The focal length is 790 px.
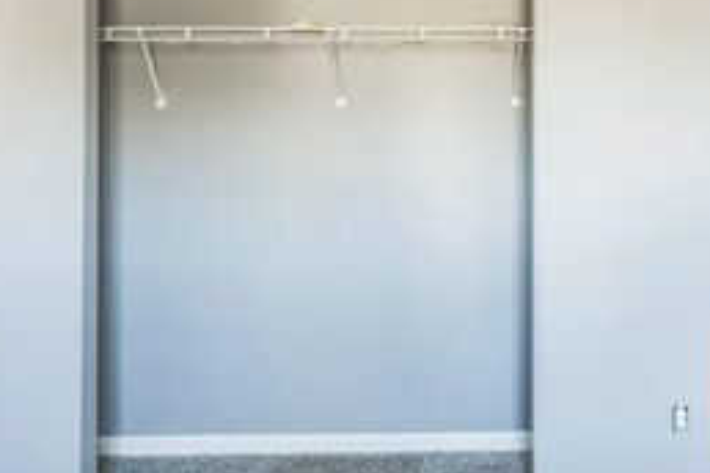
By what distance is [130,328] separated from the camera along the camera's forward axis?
3667 mm

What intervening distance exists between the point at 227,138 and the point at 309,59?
0.50 m

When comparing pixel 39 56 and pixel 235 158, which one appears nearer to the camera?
pixel 39 56

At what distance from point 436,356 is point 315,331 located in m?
0.55

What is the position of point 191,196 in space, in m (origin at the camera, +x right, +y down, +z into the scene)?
(-0.69, -0.18, 3.59)

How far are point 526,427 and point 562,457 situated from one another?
76cm

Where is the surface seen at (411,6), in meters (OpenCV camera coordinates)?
(0.26, -1.01, 3.45)

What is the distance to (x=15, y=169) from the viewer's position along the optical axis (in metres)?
2.95

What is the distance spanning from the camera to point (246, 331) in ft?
11.9

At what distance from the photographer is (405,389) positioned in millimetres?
3611

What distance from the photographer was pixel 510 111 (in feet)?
11.4

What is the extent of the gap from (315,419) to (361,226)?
0.89 m

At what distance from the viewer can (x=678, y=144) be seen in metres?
2.69

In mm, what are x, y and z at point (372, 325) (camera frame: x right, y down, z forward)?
(102, 399, 3600)

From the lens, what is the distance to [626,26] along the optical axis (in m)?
2.68

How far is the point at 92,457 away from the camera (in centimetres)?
314

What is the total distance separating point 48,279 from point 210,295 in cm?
81

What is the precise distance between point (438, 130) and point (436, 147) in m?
0.07

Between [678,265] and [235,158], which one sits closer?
[678,265]

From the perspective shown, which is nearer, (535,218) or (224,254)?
(535,218)

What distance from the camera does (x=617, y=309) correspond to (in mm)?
2758
